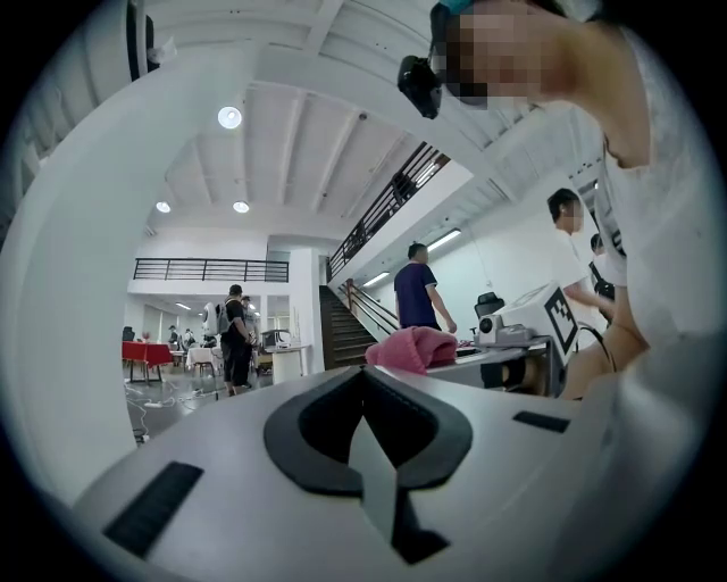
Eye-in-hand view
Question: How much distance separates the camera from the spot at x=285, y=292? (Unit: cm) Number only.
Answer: 585

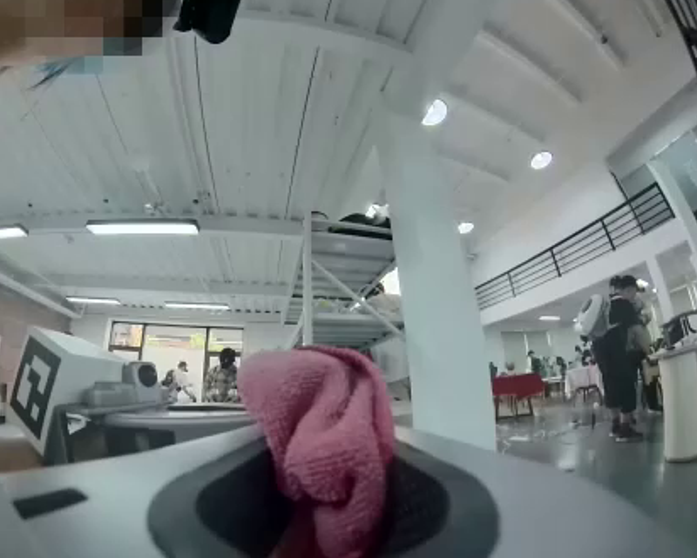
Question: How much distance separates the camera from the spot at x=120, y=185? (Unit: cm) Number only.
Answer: 191

